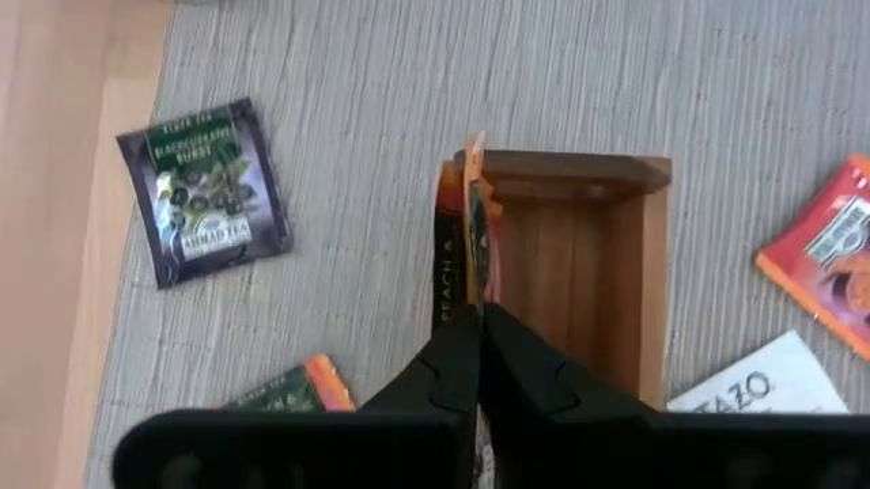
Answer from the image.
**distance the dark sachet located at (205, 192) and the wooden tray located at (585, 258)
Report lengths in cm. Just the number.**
18

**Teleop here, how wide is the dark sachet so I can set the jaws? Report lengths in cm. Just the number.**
6

